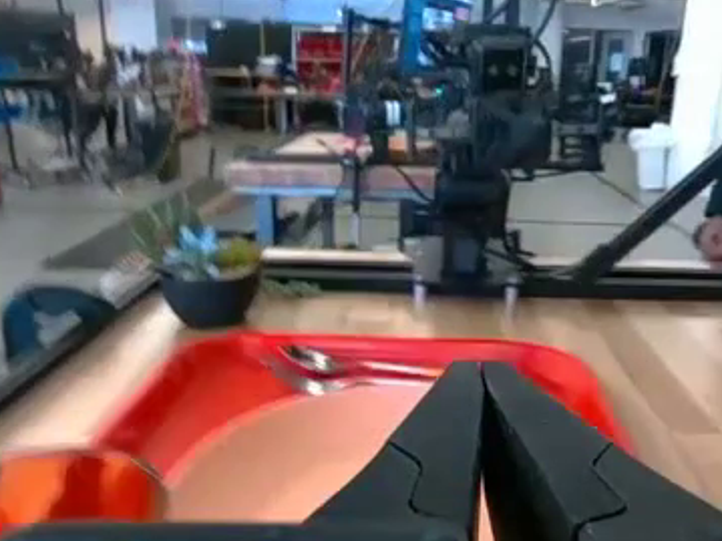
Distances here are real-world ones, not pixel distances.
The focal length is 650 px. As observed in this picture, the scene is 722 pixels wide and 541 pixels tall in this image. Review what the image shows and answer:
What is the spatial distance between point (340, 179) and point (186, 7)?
3873mm

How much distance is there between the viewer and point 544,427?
7.7 cm

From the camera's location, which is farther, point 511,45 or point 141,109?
point 141,109

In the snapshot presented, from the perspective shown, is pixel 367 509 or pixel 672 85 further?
pixel 672 85

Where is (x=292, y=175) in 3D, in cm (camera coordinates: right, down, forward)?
(-18.1, -25.8, 181.4)

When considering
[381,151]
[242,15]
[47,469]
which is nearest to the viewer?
[47,469]

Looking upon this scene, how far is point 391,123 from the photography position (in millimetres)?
1724

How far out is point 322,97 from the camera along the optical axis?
5.110 m

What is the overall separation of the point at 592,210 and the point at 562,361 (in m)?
4.062

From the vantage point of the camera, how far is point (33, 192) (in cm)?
555.9

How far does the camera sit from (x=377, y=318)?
2.322ft

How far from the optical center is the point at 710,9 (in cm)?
399.6

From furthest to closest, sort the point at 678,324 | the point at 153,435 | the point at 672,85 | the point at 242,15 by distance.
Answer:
the point at 242,15
the point at 672,85
the point at 678,324
the point at 153,435

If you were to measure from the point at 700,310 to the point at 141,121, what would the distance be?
5110 millimetres

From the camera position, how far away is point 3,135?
5104mm

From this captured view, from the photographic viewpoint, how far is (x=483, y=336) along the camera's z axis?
25.77 inches

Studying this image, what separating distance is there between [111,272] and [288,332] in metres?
3.432

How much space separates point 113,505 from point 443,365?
37.8 centimetres

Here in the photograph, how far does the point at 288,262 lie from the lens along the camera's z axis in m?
0.853

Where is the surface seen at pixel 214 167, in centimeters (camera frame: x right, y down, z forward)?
(-114.1, -80.8, 529.2)

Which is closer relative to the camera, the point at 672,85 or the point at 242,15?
the point at 672,85

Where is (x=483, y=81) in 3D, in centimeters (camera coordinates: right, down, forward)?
(11.6, -17.7, 60.5)

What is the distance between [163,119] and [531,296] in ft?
16.166
